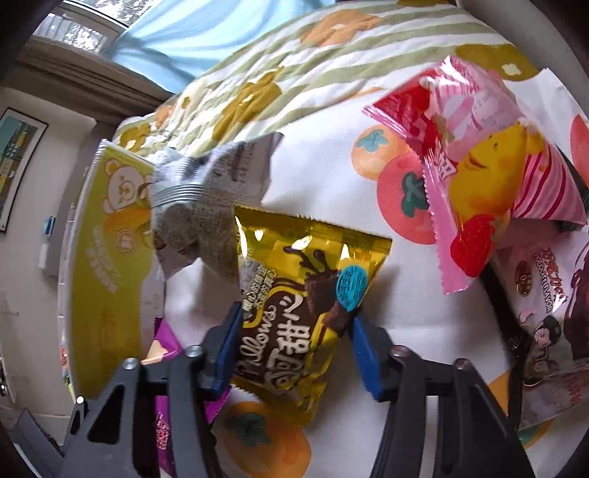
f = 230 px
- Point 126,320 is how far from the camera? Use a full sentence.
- In camera coordinates, point 126,320 has a depth of 6.6 inches.
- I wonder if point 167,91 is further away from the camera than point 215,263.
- Yes.
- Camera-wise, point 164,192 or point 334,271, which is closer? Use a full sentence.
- Of point 334,271 and point 164,192, the one nearer the lens is point 334,271.
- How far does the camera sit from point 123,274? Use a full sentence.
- The photo places point 123,274 at a depth of 6.9 inches.
